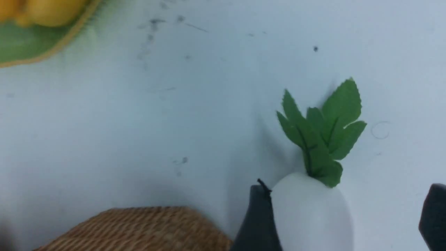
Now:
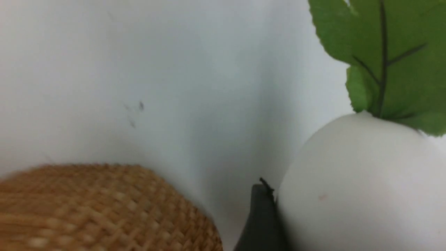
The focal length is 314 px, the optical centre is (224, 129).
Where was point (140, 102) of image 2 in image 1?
[185, 157]
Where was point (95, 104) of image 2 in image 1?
[149, 159]
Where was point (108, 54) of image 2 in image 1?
[156, 119]
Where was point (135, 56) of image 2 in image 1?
[178, 119]
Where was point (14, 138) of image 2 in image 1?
[87, 188]
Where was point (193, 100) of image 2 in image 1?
[227, 152]
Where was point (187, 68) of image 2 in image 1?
[220, 126]
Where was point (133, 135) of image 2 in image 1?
[180, 183]
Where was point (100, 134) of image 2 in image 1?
[154, 183]
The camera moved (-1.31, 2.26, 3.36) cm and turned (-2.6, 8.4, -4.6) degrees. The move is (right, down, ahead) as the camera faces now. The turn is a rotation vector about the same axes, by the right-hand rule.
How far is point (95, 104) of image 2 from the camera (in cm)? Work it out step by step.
Same point in image 1: (149, 159)
Lens distortion: small
Without the rotation = (149, 159) rotated by (2.6, -8.4, 4.6) degrees = (97, 137)
Parallax in y = 137 − 104 = 33 px
Pixels from centre = 137 − 129 = 8 px
Depth = (focal length × move down − pixels from centre × move ahead) / parallax = (314 × 2.26 − 8 × 3.36) / 33 = (709.64 − 26.88) / 33 = 682.76 / 33 = 20.7 cm
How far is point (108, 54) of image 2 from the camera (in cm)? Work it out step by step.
Same point in image 1: (156, 119)
Lens distortion: small
Without the rotation = (156, 119) rotated by (2.6, -8.4, 4.6) degrees = (107, 96)
Parallax in y = 96 − 54 = 42 px
Pixels from centre = 96 − 129 = -33 px
Depth = (focal length × move down − pixels from centre × move ahead) / parallax = (314 × 2.26 − (-33) × 3.36) / 42 = (709.64 − (-110.88)) / 42 = 820.52 / 42 = 19.5 cm
